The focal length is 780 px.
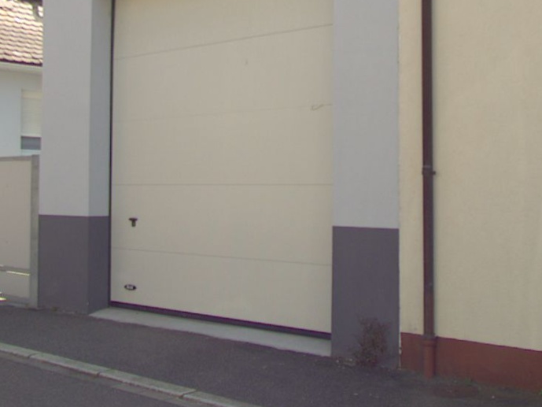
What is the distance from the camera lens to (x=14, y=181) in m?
10.1

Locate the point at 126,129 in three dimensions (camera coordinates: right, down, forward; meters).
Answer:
(-1.70, -0.85, 9.07)

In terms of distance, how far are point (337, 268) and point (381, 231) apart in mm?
814

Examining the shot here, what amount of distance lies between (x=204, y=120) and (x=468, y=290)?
3439mm

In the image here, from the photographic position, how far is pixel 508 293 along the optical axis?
19.5 feet

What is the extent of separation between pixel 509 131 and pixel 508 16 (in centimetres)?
83

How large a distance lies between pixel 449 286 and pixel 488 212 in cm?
65

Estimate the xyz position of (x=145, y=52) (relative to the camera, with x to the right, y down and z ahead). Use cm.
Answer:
(-145, -169, 887)

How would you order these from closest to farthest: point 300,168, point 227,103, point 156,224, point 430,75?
1. point 430,75
2. point 300,168
3. point 227,103
4. point 156,224

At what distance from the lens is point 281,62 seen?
766cm

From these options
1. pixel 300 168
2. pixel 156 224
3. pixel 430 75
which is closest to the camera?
pixel 430 75

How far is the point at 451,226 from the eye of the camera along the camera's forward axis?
6.23 m

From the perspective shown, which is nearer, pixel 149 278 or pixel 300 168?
pixel 300 168

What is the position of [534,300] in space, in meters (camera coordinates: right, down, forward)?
(1.89, 0.67, 5.81)

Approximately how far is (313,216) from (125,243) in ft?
8.82

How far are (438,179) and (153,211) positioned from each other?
3.68 meters

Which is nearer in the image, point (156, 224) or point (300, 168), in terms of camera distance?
point (300, 168)

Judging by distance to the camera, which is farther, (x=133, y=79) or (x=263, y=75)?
(x=133, y=79)

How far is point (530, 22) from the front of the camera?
5.81 metres

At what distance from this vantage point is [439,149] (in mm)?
6251

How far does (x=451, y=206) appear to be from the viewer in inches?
246

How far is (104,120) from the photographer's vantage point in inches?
358

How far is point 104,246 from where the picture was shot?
29.9 feet
